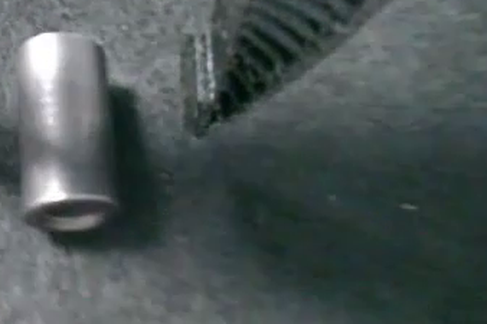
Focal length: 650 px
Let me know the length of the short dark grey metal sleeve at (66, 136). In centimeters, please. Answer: ~4.0 centimeters
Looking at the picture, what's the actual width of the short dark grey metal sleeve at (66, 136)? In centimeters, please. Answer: ~1.8 centimeters
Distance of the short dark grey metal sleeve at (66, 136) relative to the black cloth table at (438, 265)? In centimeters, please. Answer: ~8.1 centimeters
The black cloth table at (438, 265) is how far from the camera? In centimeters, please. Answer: ~13.7 centimeters
